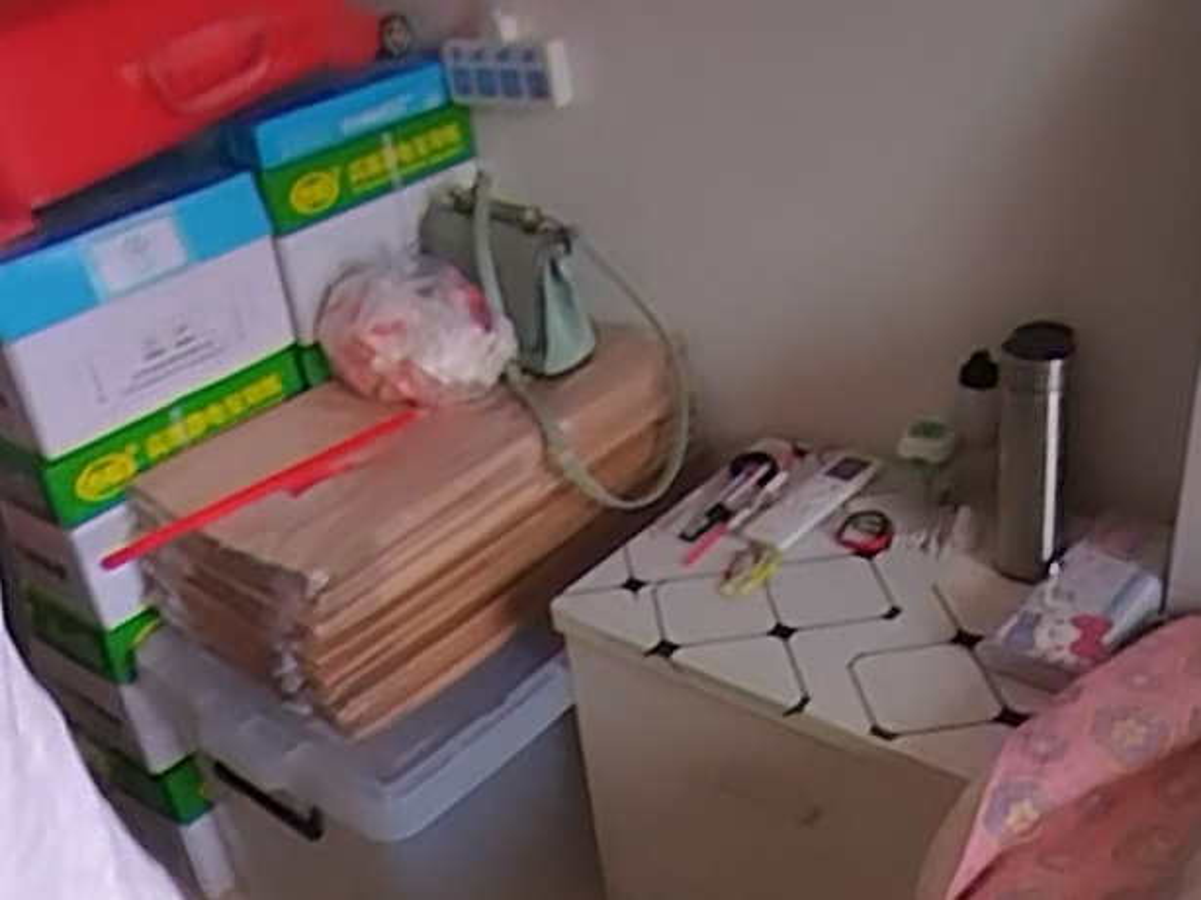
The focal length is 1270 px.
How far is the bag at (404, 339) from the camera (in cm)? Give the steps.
Edges: (315, 331), (514, 331)
Actual size ≈ 23.4 cm
Apparent size = 514 − 315 = 199 px
Depth = focal length × actual size / apparent size = 1270 × 23.4 / 199 = 149.3 cm
